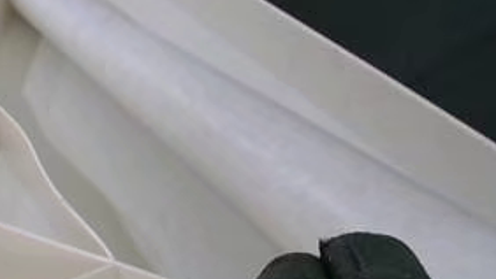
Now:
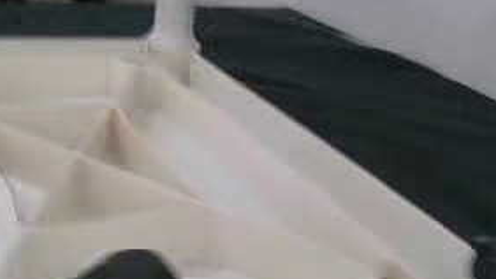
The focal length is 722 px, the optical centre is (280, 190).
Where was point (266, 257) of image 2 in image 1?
out of view
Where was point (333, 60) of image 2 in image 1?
out of view
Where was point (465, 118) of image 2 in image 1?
out of view
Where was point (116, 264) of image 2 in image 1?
on the gripper
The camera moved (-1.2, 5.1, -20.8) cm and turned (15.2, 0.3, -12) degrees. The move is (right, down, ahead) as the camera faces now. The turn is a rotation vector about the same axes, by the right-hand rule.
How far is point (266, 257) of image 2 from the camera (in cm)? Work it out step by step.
Same point in image 1: out of view, so can't triangulate
Depth by eye ≈ 39.5 cm
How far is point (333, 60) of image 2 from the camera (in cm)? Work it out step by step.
Same point in image 1: out of view, so can't triangulate
Depth by eye ≈ 89.9 cm
